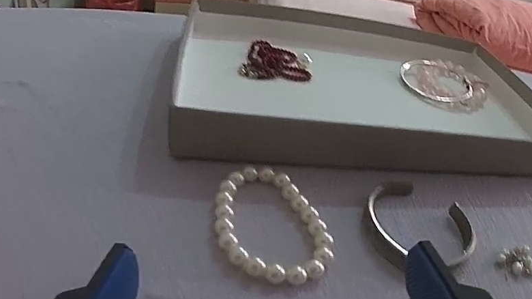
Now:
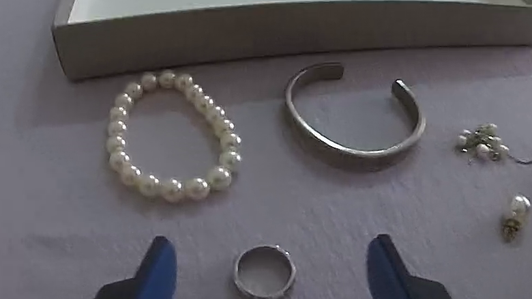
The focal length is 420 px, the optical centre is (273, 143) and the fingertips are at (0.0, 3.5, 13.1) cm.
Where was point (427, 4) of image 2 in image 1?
[484, 139]
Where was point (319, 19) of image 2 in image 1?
[400, 144]
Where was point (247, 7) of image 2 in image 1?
[339, 124]
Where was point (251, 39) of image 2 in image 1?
[341, 152]
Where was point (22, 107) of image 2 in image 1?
[124, 170]
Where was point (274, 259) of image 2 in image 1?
out of view
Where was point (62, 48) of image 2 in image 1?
[174, 127]
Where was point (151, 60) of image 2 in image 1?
[250, 153]
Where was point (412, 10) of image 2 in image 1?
[471, 143]
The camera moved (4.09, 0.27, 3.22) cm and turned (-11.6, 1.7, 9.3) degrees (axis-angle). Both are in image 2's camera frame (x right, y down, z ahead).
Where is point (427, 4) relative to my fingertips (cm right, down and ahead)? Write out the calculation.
Match in image 1: (484, 139)
Lens distortion: too large to triangulate
Depth by eye: about 21.9 cm
Right of the camera: about 8.8 cm
Down from the camera: about -7.9 cm
From the fingertips = (right, down, depth) - fingertips = (8.8, -7.9, 21.9) - (0.0, 3.5, 13.1) = (8.8, -11.4, 8.8) cm
If I closed now, would that point be between the fingertips? no
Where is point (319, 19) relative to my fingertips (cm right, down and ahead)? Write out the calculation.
Match in image 1: (400, 144)
Lens distortion: small
Corrected for the turn = (400, 144) rotated by (11.6, -1.7, -9.3) degrees = (381, 38)
Parallax in x = 381 - 319 = 62 px
Pixels from centre = 381 - 273 = 108 px
Depth = (focal length * move right - pixels from centre * move ahead) / parallax = (420 * 4.09 - 108 * 3.22) / 62 = (1717.8 - 347.76) / 62 = 1370.04 / 62 = 22.1 cm
Right of the camera: about 2.5 cm
Down from the camera: about -6.7 cm
From the fingertips = (right, down, depth) - fingertips = (2.5, -6.7, 22.1) - (0.0, 3.5, 13.1) = (2.5, -10.2, 9.0) cm
If I closed now, would that point be between the fingertips? no
